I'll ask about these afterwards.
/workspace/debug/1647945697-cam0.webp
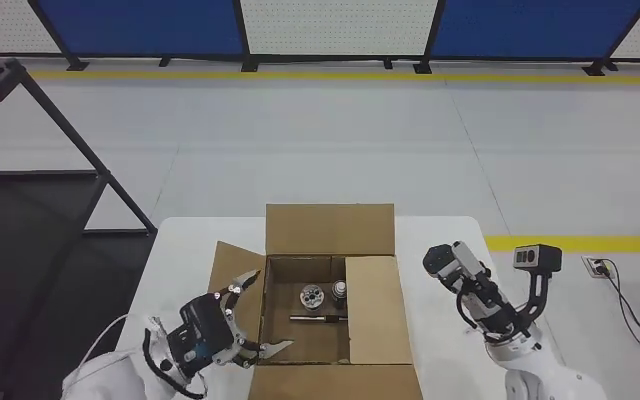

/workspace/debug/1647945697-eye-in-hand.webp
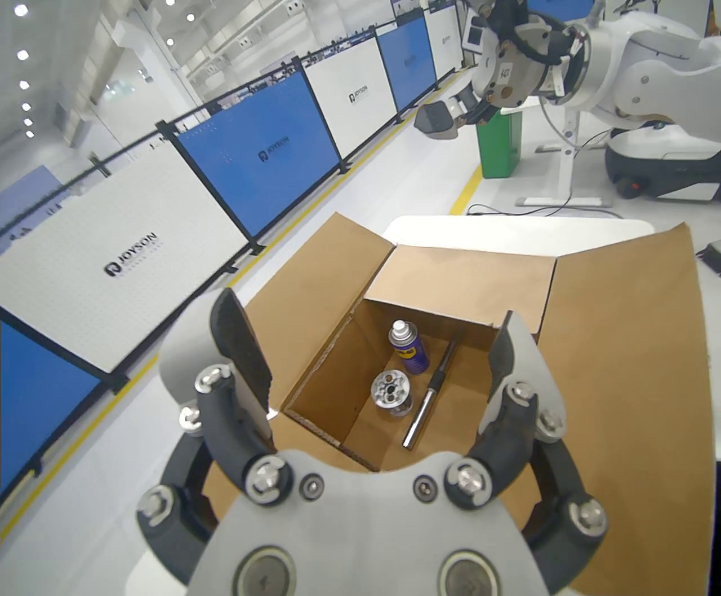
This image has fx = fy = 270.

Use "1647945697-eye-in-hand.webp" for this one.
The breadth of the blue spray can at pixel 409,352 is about 4.0 centimeters.
